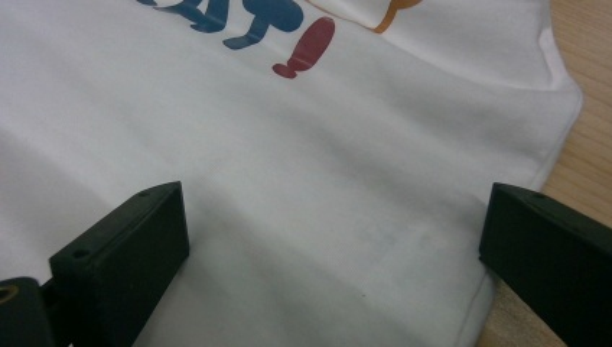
### What's the depth of pixel [422, 239] in this frame?
[a] 467mm [b] 102mm [c] 219mm [d] 48mm
[b]

### Pixel [126, 33] is less than 200mm from camera, true?
[a] Yes [b] No
[a]

### What's the as-the-crow-flies distance from pixel [155, 64] to pixel [276, 153]?
[a] 134mm [b] 68mm
[b]

### Compute the norm of the vector from pixel [108, 127] to pixel [422, 239].
[a] 122mm [b] 186mm
[a]

### For the log: distance between pixel [126, 33] and pixel [367, 25]?
[a] 355mm [b] 195mm [c] 107mm
[c]

